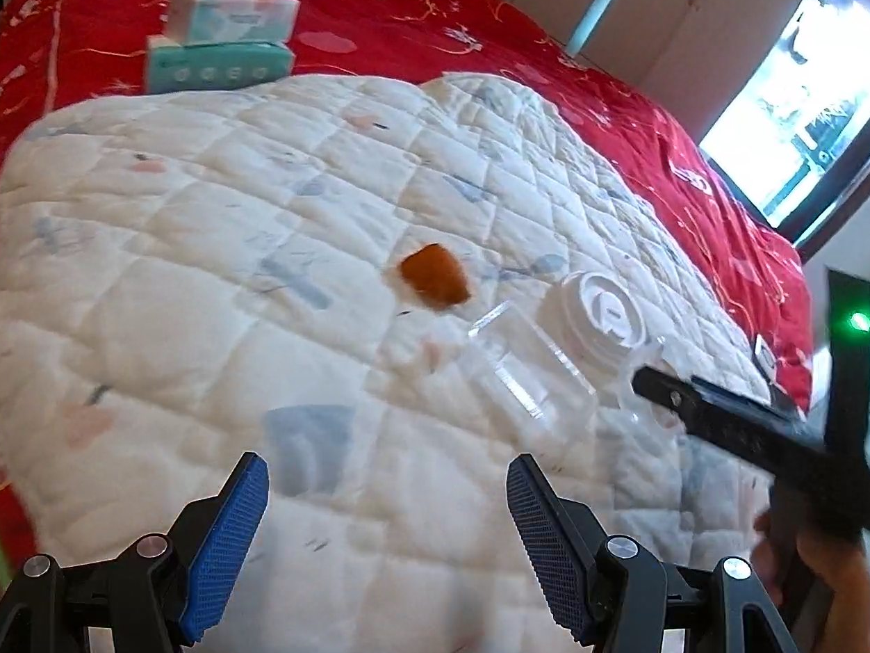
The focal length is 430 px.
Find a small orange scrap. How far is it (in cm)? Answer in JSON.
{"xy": [433, 270], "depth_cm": 27.0}
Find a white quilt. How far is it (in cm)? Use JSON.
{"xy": [201, 298], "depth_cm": 19.5}
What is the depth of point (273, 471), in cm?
16.3
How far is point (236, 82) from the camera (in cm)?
36.1
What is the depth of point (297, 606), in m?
0.137
